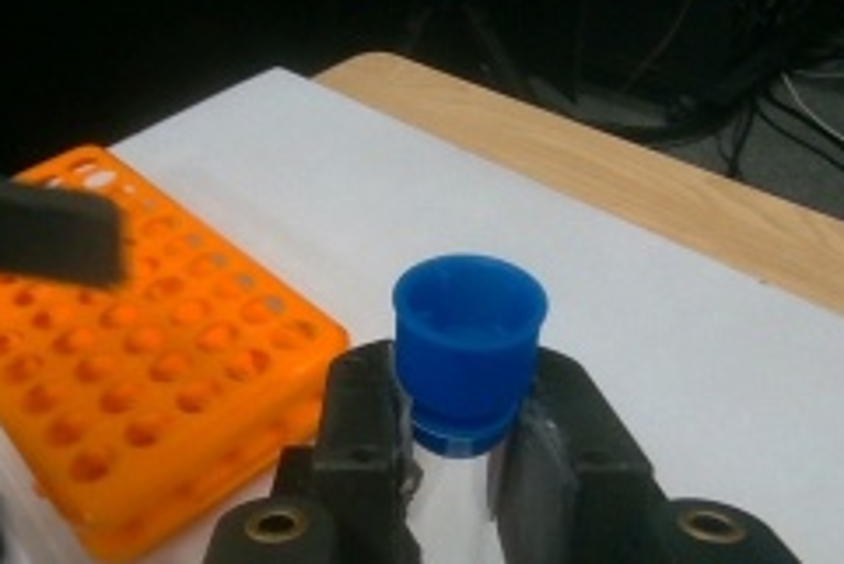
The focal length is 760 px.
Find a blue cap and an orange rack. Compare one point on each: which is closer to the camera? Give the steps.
Blue cap: pixel (471, 299), depth ≈ 8.2 cm
Orange rack: pixel (148, 376), depth ≈ 29.7 cm
Depths: 8.2 < 29.7
Closer: blue cap
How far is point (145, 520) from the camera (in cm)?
28.1
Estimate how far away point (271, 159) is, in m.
0.496
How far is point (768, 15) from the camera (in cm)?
157.9
